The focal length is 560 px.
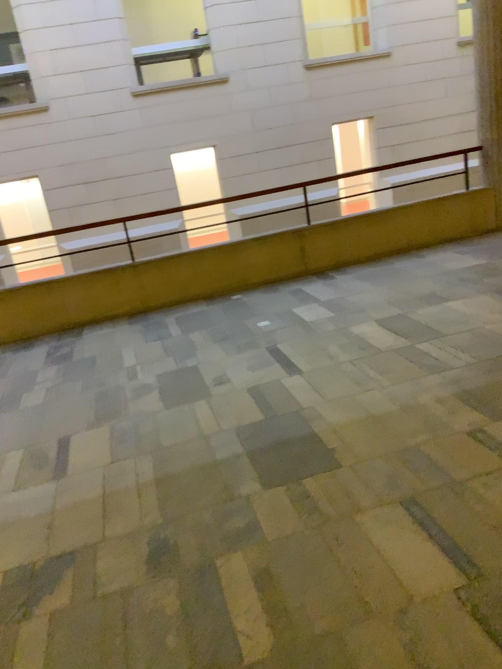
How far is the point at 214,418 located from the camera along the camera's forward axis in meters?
3.06

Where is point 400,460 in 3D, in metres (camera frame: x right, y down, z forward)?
(0.64, 0.57, 2.37)

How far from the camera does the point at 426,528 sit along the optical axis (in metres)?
1.96

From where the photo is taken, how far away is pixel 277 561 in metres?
1.93

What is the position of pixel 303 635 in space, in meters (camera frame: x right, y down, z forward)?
(0.16, 0.90, 1.62)

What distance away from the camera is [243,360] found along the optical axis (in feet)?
12.3

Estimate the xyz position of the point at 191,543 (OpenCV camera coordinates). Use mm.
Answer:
(-222, 816, 2100)

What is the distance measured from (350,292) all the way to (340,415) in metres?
2.26

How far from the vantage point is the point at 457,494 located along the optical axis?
209cm

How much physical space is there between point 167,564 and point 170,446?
34.0 inches

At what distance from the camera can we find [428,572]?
1.77 metres

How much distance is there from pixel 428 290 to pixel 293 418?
7.31 feet

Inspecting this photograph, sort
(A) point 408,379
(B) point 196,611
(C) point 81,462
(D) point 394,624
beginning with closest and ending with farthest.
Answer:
(D) point 394,624, (B) point 196,611, (C) point 81,462, (A) point 408,379

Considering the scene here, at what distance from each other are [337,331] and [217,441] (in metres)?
1.51

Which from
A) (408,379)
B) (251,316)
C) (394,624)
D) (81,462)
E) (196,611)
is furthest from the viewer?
(251,316)

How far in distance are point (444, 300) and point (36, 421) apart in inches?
119

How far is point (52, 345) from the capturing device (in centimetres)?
491

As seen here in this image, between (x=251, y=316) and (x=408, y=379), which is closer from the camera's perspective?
(x=408, y=379)

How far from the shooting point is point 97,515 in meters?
2.36

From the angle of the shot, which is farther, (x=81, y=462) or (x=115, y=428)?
(x=115, y=428)

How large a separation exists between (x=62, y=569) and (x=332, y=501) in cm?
105

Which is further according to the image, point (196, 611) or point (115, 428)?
point (115, 428)

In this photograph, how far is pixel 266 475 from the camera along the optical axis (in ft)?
8.00
